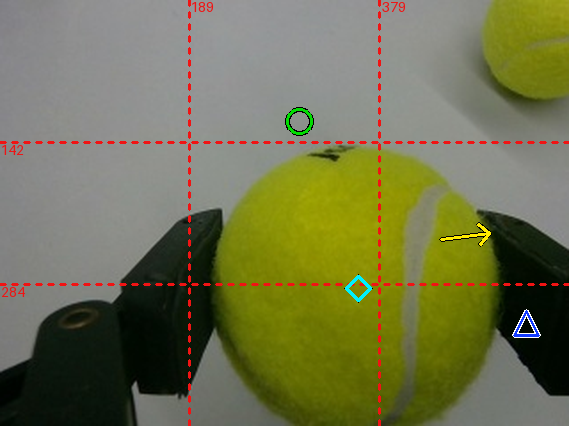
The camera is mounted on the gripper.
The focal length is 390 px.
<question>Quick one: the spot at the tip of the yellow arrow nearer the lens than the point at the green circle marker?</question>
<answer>Yep.</answer>
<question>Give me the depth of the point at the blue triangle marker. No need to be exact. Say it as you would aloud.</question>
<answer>Seven centimetres.</answer>
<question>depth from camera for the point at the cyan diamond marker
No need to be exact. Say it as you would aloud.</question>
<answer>Six centimetres.</answer>
